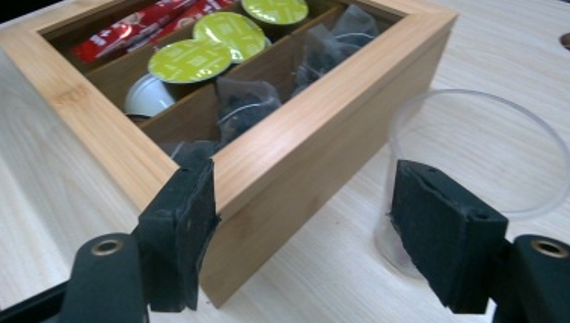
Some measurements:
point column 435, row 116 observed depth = 16.8 centimetres
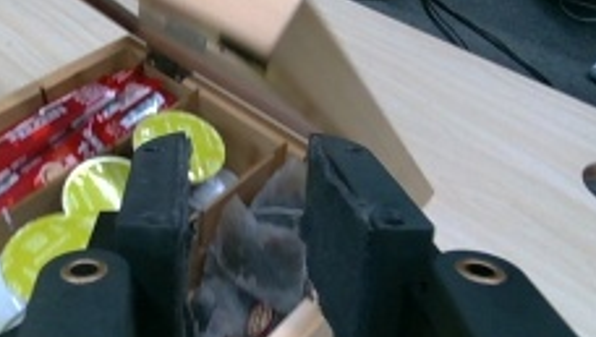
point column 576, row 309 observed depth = 37.6 centimetres
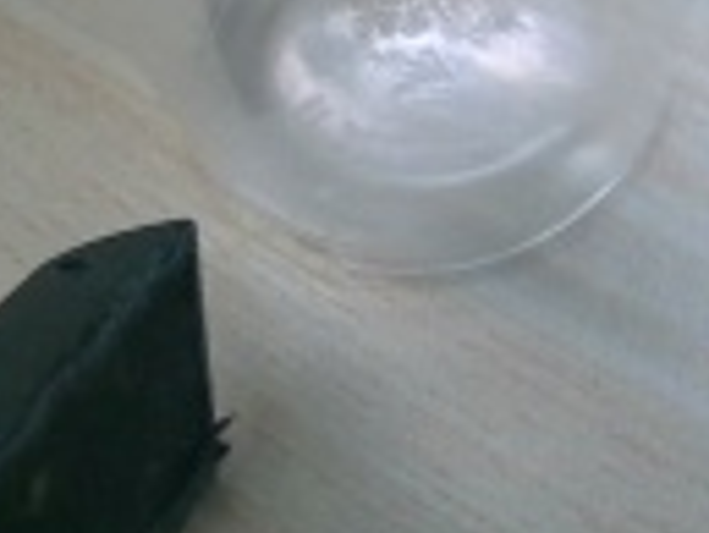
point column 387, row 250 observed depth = 11.3 centimetres
